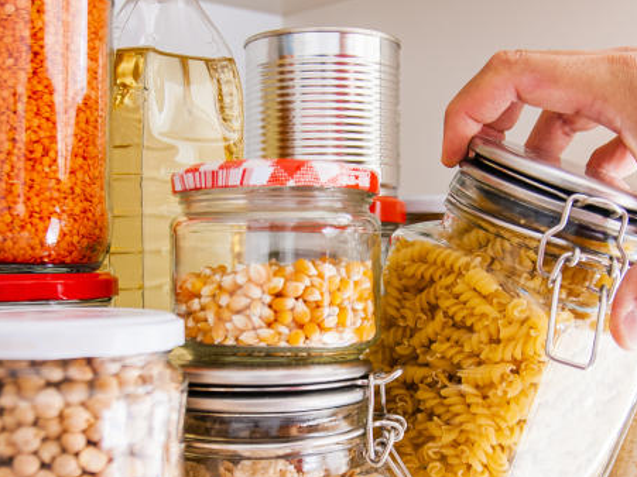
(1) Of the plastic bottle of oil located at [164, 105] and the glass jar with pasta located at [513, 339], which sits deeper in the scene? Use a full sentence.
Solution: Between the plastic bottle of oil located at [164, 105] and the glass jar with pasta located at [513, 339], the more distant from the lens is the plastic bottle of oil.
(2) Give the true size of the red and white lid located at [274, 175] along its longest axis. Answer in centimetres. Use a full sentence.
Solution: Along its longest axis, the red and white lid located at [274, 175] measures 8.0 cm.
